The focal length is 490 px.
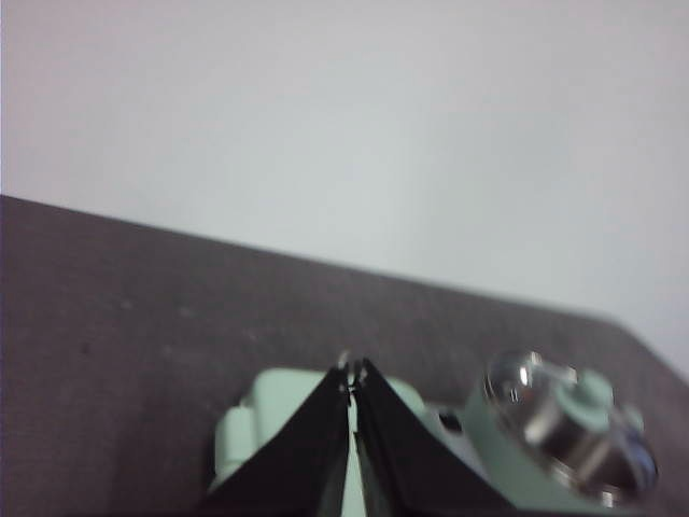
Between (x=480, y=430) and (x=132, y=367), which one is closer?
(x=480, y=430)

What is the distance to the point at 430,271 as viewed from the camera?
90.5 cm

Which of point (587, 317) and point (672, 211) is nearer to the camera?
point (672, 211)

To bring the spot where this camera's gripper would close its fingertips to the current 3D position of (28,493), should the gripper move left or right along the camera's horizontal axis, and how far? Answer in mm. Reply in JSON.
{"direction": "left", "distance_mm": 232}

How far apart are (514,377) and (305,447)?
42.4 cm

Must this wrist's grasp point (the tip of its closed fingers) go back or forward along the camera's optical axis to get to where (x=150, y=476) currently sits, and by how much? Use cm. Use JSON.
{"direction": "forward", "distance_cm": 27.3}

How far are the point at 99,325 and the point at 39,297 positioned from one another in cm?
7.0

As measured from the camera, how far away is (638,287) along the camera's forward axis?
1071 mm

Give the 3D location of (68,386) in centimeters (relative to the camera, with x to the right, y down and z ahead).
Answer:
(-25.2, 11.3, 43.7)

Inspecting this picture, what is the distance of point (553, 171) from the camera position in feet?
2.80

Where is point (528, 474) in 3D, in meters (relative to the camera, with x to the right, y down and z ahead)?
(0.131, 0.161, 0.367)

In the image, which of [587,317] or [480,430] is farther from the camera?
[587,317]

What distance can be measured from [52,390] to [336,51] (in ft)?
1.71

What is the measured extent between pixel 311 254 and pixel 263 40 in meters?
0.34

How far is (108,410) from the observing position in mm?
431

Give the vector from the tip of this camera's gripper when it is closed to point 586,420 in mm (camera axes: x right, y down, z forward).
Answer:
(189, 101, 276)

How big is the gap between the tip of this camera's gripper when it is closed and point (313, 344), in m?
0.51

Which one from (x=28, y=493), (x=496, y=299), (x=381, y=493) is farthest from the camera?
(x=496, y=299)

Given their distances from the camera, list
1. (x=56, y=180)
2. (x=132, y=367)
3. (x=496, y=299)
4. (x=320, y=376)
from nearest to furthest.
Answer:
(x=320, y=376) < (x=132, y=367) < (x=56, y=180) < (x=496, y=299)

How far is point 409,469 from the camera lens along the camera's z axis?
7.5 cm

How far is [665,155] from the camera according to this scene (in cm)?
89.4

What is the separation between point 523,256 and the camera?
3.090 ft

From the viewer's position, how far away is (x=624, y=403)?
0.80 metres

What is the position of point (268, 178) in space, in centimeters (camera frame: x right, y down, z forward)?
(-12.5, -12.1, 73.0)

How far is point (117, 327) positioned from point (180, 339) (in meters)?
0.06

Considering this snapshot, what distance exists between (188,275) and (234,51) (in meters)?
0.30

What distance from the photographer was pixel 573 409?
1.335 ft
